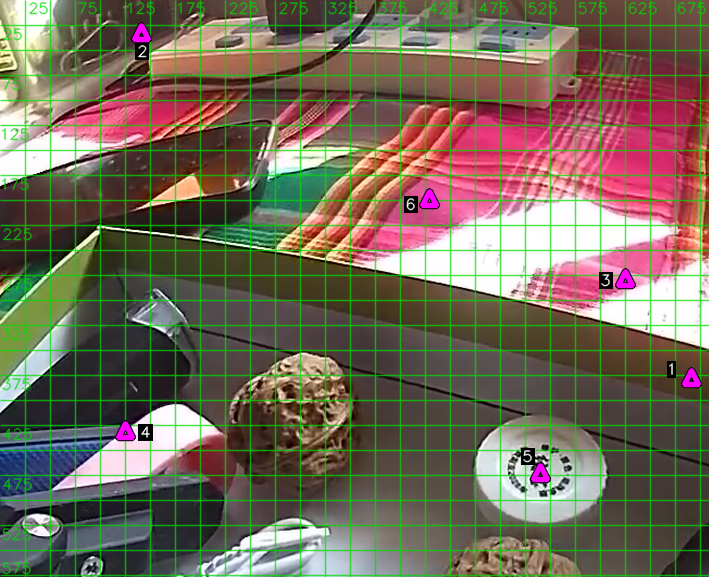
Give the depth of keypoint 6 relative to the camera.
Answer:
24.1 centimetres
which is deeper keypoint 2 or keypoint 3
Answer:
keypoint 2
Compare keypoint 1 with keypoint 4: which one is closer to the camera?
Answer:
keypoint 1
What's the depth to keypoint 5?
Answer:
11.9 centimetres
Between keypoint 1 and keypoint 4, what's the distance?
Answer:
12.6 centimetres
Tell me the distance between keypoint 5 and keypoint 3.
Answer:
9.7 centimetres
